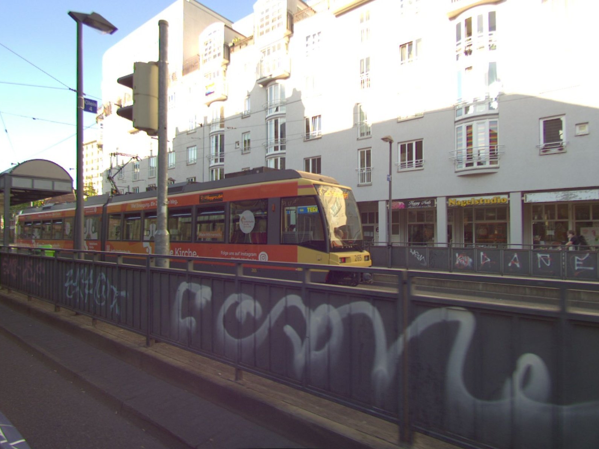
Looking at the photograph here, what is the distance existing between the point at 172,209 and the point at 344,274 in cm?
689

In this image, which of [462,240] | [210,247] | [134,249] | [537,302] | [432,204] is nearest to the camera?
[537,302]

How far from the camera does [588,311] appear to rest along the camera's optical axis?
778 cm

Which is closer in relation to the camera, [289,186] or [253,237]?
[289,186]

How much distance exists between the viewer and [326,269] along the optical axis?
940 centimetres

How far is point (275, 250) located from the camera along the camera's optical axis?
10099 mm

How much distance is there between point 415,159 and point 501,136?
6871mm

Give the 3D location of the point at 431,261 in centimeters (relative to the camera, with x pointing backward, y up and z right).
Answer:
(-1222, -116, 422)

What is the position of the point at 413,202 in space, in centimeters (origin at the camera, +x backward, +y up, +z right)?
(-2065, 115, 621)

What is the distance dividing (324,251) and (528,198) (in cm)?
1529

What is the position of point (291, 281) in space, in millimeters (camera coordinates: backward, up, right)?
(-9767, -1439, -225)

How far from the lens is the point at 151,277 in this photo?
13.9 meters

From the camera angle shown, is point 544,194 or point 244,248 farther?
point 544,194

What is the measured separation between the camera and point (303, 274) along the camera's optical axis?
381 inches

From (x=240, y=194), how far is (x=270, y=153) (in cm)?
1671

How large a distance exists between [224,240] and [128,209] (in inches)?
236

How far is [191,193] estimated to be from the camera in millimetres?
12909

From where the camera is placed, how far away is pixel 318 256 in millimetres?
9515

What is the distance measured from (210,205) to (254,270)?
2.83 metres

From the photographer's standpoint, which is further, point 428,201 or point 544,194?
point 428,201

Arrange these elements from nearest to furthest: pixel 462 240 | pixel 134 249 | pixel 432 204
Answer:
pixel 134 249 → pixel 432 204 → pixel 462 240

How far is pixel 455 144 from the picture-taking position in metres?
19.3

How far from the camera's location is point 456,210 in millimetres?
21891
